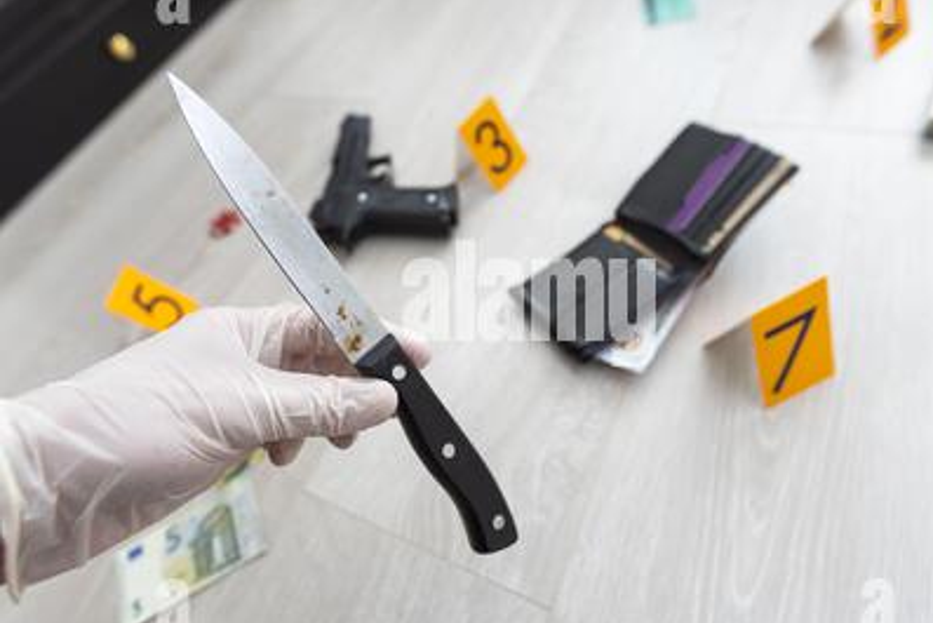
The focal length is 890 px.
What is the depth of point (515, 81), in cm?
72.4
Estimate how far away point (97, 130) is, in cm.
76.2
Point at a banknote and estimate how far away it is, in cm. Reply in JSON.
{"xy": [189, 548], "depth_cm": 51.0}
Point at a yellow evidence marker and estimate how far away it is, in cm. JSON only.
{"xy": [793, 344], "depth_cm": 48.8}
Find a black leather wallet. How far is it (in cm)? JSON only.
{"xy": [656, 233], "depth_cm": 55.8}
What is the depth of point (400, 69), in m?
0.761
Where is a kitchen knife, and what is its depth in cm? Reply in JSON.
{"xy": [353, 323], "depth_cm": 40.5}
